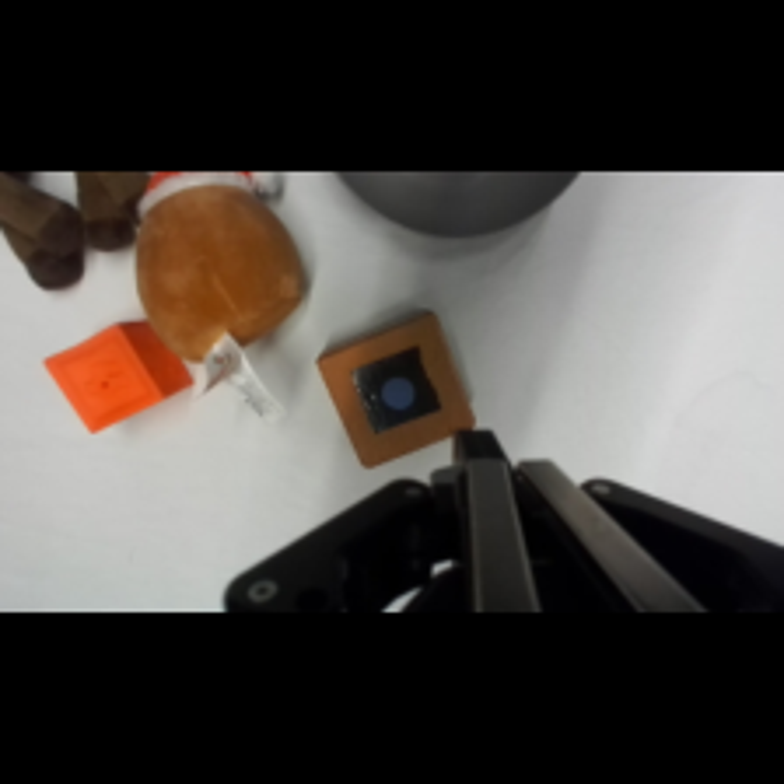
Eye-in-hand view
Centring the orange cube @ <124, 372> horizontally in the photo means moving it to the right.
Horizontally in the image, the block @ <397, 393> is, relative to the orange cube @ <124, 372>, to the right.
